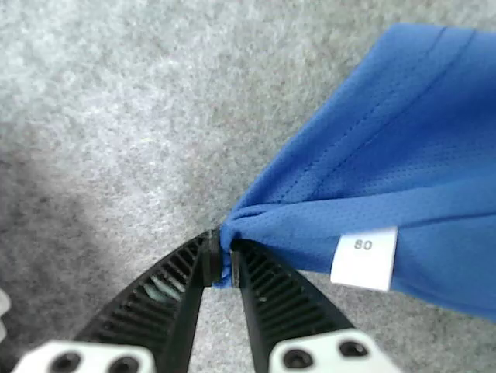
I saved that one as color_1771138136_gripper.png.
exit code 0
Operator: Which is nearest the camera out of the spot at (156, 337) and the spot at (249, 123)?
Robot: That's the spot at (156, 337).
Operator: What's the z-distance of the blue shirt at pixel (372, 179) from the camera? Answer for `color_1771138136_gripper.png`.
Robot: That's 0.108m.
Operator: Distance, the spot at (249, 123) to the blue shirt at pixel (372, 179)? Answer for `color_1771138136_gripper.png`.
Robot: About 0.042m apart.
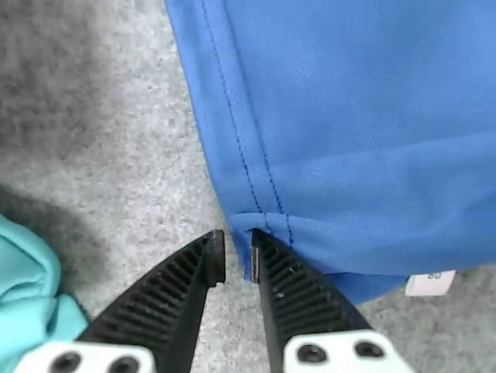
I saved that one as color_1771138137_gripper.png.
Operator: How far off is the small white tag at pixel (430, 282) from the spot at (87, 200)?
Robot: About 0.129m.
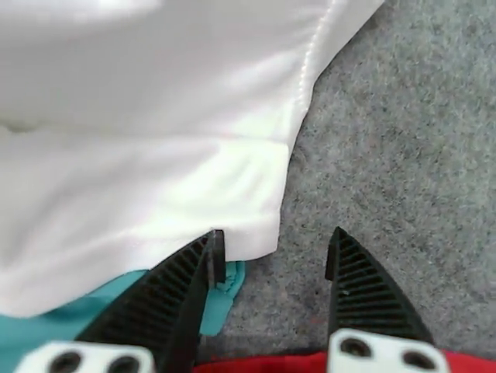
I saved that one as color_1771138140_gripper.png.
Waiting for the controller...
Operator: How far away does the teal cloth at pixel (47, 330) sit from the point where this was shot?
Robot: The depth is 0.116m.
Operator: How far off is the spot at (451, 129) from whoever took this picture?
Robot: Close to 0.160m.
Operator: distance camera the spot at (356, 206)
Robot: Roughly 0.156m.
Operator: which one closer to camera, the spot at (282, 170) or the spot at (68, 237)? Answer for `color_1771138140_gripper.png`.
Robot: It's the spot at (68, 237).
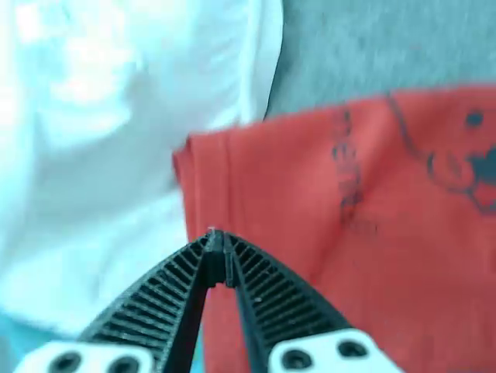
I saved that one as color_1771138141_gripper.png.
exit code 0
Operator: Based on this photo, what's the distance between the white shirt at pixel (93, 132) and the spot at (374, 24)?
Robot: ~0.180m
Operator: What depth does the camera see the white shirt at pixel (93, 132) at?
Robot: I'd estimate 0.134m.
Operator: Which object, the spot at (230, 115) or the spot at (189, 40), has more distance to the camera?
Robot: The spot at (230, 115) lies farther out.
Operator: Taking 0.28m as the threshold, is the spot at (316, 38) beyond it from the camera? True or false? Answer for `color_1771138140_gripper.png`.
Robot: False
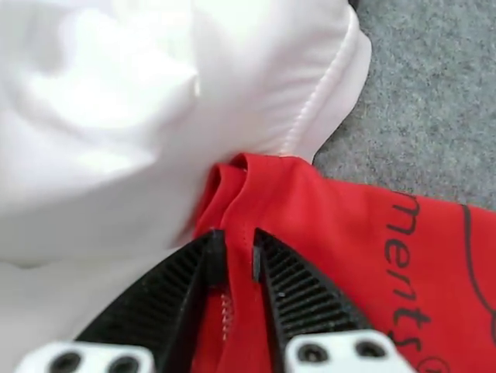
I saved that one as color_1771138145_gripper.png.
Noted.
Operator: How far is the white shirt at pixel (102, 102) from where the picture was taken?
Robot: Somewhere near 0.072m.
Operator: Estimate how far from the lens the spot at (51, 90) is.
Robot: It's 0.071m away.
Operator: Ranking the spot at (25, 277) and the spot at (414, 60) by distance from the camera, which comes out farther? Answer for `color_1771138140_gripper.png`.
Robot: The more distant is the spot at (414, 60).
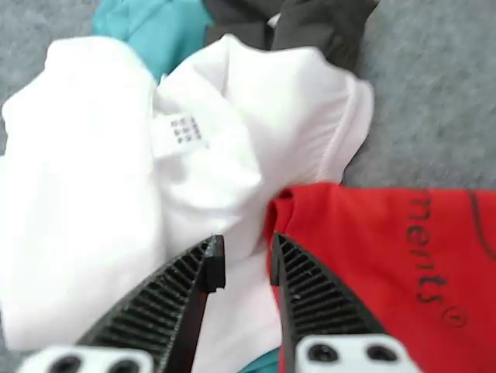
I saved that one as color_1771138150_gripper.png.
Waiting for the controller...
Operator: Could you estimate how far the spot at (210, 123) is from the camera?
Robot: About 0.135m from the camera.
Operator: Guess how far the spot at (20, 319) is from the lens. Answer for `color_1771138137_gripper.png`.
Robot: The spot at (20, 319) sits about 0.110m away.
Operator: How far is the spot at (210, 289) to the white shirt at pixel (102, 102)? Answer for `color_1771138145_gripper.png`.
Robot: Somewhere around 0.075m.
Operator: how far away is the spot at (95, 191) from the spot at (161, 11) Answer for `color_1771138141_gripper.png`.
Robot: About 0.081m, straight-line.
